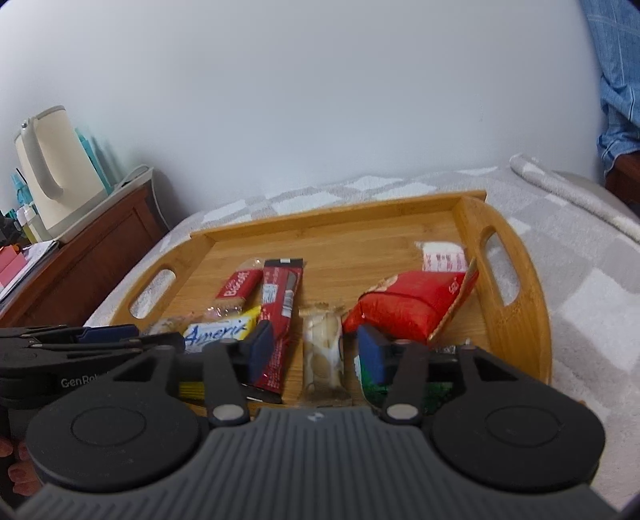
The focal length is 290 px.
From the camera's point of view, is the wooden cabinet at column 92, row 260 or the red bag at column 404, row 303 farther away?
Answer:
The wooden cabinet
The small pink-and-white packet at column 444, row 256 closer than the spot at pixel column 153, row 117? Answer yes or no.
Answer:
Yes
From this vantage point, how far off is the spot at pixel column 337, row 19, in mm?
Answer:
375 mm
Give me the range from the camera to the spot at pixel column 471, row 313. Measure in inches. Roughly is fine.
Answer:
7 in
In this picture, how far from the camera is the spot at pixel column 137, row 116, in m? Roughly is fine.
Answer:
0.55 m
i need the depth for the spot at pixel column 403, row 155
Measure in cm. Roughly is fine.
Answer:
50 cm
